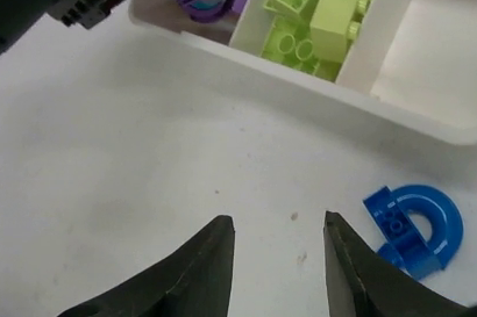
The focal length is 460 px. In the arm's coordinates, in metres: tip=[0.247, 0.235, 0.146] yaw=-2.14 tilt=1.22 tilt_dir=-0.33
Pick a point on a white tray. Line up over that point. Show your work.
White tray: at (467, 35)
Spot straight below the gripper: (399, 247)
Offset right in the picture ~ 0.043 m
Offset up in the picture ~ 0.112 m
Picture right, in the arm's axes = (cos(yaw), sin(yaw)) = (cos(-2.14), sin(-2.14)) = (-0.539, -0.842)
Picture up, in the arm's axes = (-sin(yaw), cos(yaw)) = (0.842, -0.539)
Move = offset right * picture right + offset up * picture up = 0.043 * (-0.539, -0.842) + 0.112 * (0.842, -0.539) = (0.071, -0.097) m
Goal = tip + move = (0.247, 0.235) + (0.071, -0.097) = (0.318, 0.138) m
Distance to move = sqrt(0.071**2 + (-0.097)**2) = 0.120 m
Lined up to begin with (within 0.02 m)? 0.120 >= 0.02, so no
